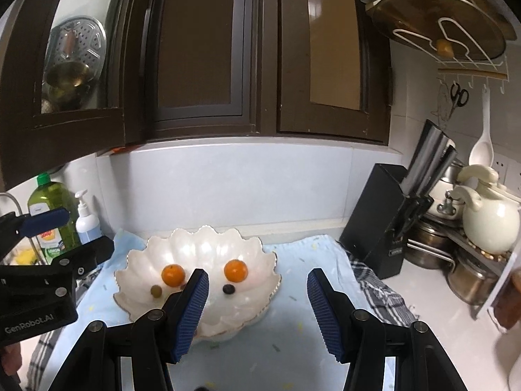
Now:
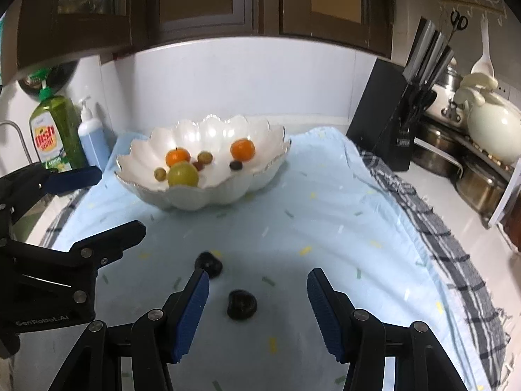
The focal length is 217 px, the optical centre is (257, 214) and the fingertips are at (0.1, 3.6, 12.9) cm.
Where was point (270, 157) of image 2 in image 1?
[262, 282]
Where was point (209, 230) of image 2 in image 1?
[203, 362]
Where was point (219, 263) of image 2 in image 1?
out of view
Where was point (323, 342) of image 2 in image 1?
out of view
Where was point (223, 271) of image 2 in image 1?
out of view
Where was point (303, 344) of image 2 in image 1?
out of view
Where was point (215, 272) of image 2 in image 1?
out of view
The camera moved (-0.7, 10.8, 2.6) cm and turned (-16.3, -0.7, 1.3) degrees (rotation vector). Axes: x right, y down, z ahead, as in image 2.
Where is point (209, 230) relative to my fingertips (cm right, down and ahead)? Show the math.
Same point in image 1: (203, 362)
Lens distortion: too large to triangulate
Depth ≈ 26.4 cm
Right of the camera ≈ -6.0 cm
Down from the camera ≈ 2.0 cm
From the fingertips = (right, down, depth) − fingertips = (-6.0, 2.0, 26.4) − (0.1, 3.6, 12.9) = (-6.1, -1.6, 13.5) cm
Would the fingertips close on that exact spot? no
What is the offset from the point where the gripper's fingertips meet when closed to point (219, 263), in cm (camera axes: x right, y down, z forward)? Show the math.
Same point in image 1: out of view, so can't triangulate
Depth ≈ 21.0 cm
Right of the camera ≈ -3.8 cm
Down from the camera ≈ 4.9 cm
From the fingertips = (right, down, depth) − fingertips = (-3.8, 4.9, 21.0) − (0.1, 3.6, 12.9) = (-3.9, 1.3, 8.1) cm
Would the fingertips close on that exact spot? no
